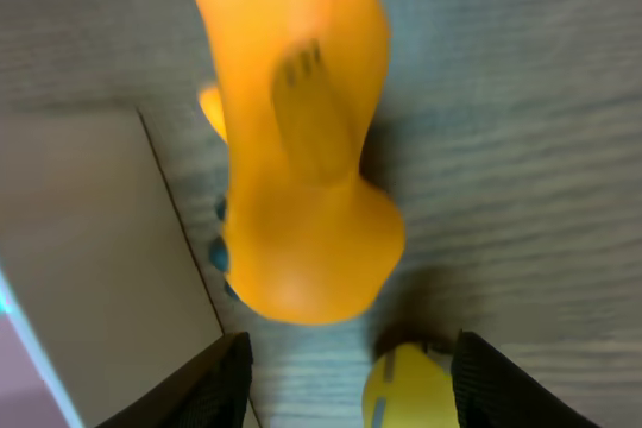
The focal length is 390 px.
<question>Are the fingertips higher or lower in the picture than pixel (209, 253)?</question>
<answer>lower</answer>
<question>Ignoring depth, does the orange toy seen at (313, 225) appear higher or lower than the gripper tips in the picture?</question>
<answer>higher</answer>
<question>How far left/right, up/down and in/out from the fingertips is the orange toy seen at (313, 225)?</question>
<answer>left by 0.4 in, up by 0.7 in, forward by 1.5 in</answer>
